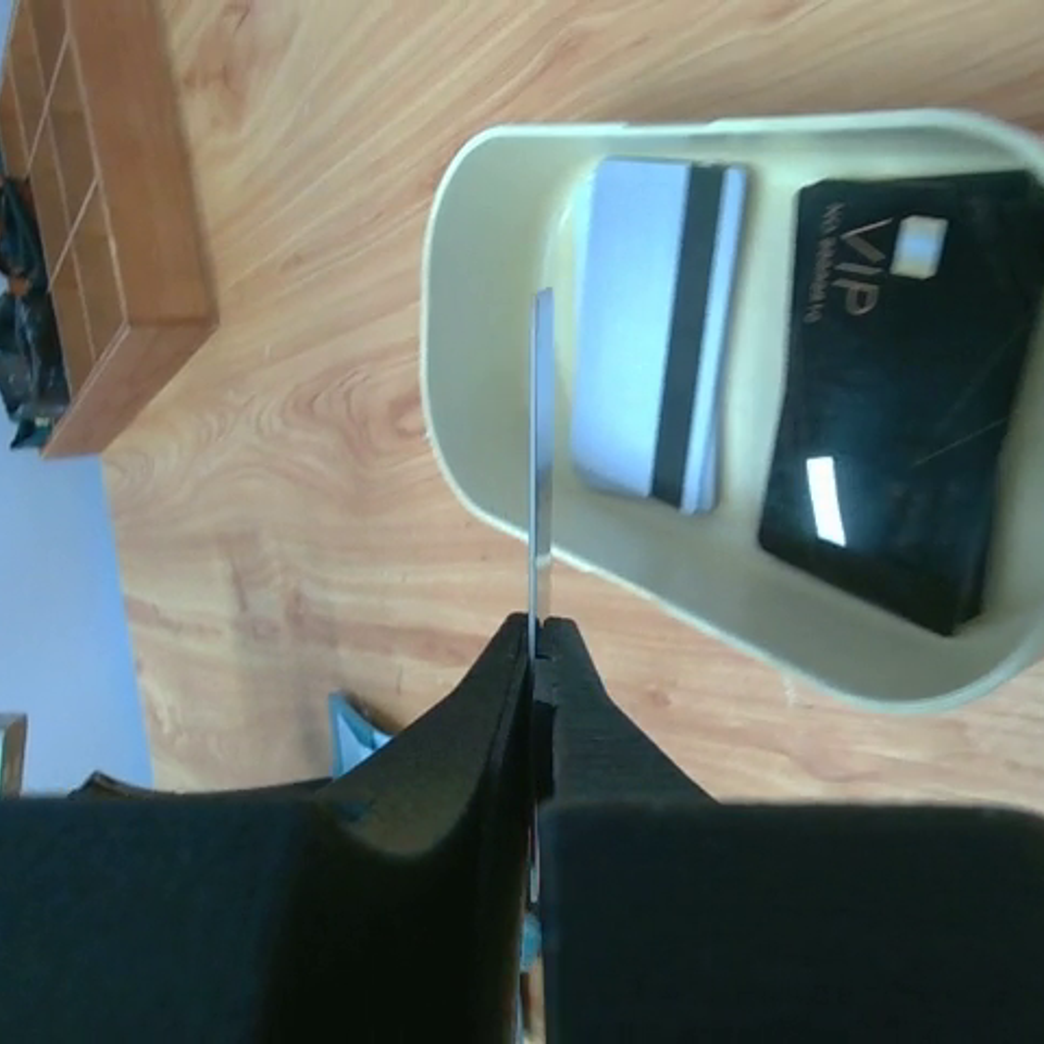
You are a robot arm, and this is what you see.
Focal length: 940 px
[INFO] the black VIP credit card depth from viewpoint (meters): 0.18
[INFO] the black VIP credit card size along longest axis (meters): 0.09
